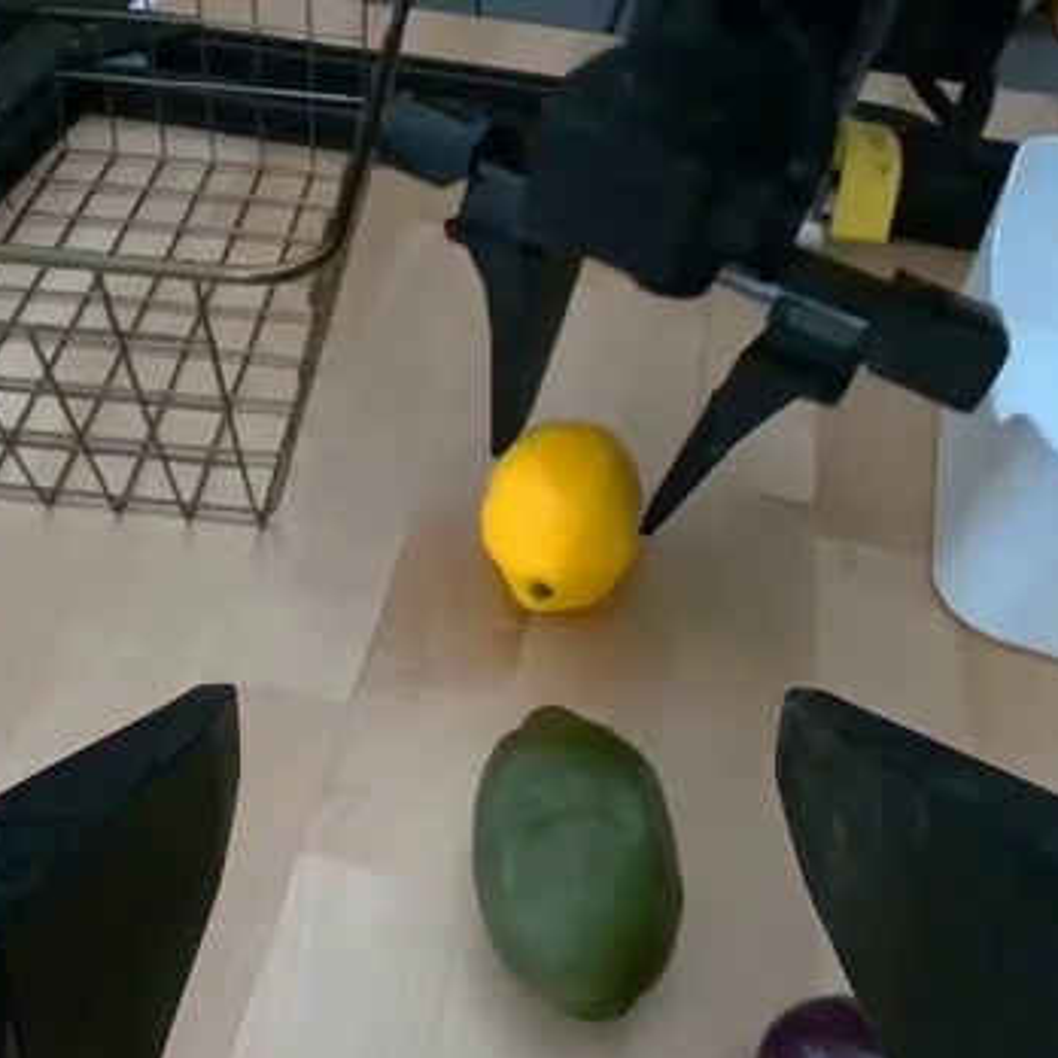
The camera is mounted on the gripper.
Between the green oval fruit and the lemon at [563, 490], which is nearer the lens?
the green oval fruit
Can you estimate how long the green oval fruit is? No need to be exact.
7 centimeters
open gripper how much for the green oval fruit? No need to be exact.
5 centimeters
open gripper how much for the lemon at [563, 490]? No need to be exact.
5 centimeters
